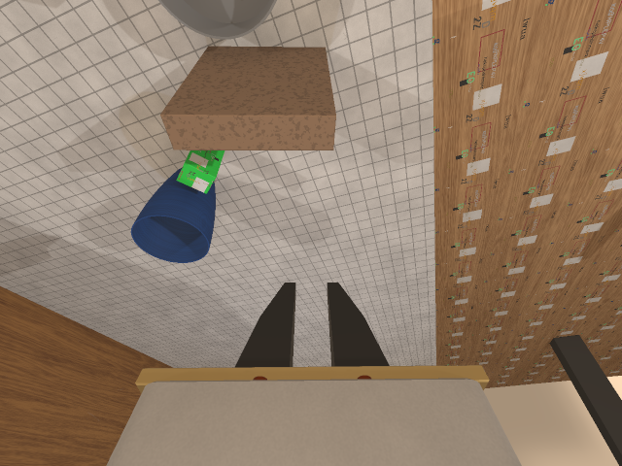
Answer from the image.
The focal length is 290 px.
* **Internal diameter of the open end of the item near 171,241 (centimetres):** 9.1
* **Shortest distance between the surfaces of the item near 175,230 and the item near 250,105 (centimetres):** 12.5
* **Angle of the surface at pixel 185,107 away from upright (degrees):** 0
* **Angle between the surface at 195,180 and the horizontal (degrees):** 0
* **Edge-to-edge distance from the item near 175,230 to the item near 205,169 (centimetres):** 1.7
